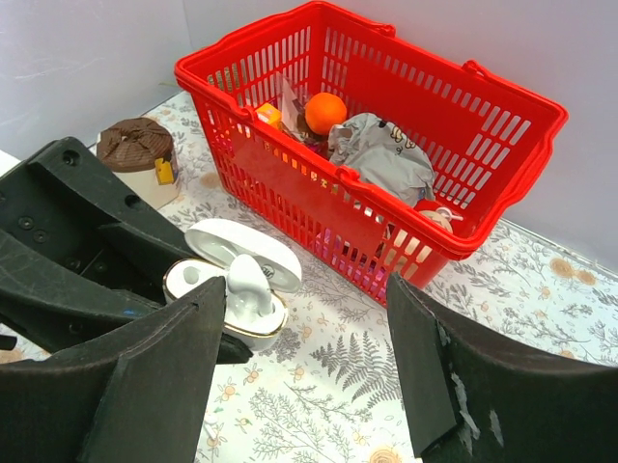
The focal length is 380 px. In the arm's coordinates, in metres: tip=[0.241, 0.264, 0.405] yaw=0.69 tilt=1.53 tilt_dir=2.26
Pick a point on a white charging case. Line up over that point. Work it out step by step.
White charging case: at (217, 240)
Spot straight below the gripper: (290, 447)
Gap right in the picture: about -0.037 m
Gap up in the picture: about 0.018 m
Picture right, in the arm's axes = (cos(yaw), sin(yaw)) = (cos(0.69), sin(0.69)) = (0.771, 0.637)
Picture up, in the arm's axes = (-sin(yaw), cos(yaw)) = (-0.637, 0.771)
Move = gap right * picture right + gap up * picture up = -0.037 * (0.771, 0.637) + 0.018 * (-0.637, 0.771) = (-0.040, -0.010) m
New position = tip + move = (0.241, 0.264) + (-0.040, -0.010) = (0.201, 0.254) m
Distance to move = sqrt((-0.040)^2 + (-0.010)^2) = 0.041 m
Lined up before moving (within 0.02 m)? 0.041 >= 0.02, so no
